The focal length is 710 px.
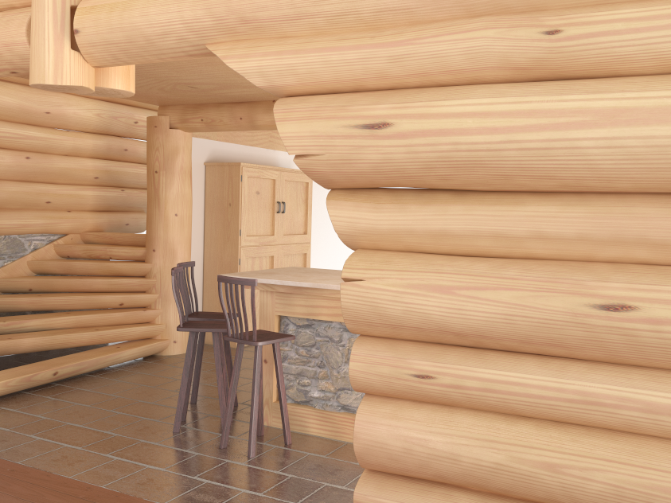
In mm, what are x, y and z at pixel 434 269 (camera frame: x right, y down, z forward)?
(487, 88, 3445)

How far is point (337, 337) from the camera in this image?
5.67m

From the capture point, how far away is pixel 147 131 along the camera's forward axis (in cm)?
868

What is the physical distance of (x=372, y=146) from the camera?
3514mm

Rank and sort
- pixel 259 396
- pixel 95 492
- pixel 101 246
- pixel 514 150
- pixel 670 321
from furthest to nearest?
1. pixel 101 246
2. pixel 259 396
3. pixel 95 492
4. pixel 514 150
5. pixel 670 321

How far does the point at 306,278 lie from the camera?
19.4 ft

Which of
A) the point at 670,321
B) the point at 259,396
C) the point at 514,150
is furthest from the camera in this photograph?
the point at 259,396

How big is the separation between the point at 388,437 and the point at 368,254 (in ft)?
3.07

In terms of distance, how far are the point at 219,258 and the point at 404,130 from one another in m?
6.23

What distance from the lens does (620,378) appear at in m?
3.06

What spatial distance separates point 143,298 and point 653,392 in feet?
22.0

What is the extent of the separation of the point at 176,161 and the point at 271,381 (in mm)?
3731

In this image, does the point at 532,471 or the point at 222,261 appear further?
the point at 222,261

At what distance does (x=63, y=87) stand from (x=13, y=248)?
435 cm

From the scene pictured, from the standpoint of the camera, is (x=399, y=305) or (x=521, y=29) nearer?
(x=521, y=29)

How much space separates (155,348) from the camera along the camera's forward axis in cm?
846

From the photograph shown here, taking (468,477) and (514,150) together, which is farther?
(468,477)

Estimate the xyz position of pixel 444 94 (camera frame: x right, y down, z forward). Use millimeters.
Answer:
(529, -762, 3396)

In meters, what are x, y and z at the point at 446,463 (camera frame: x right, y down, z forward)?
(0.53, 1.02, 3.41)

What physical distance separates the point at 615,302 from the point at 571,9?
1334 millimetres

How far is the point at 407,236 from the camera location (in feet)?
11.8

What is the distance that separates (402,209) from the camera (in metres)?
3.60

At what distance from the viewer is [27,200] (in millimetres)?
8418
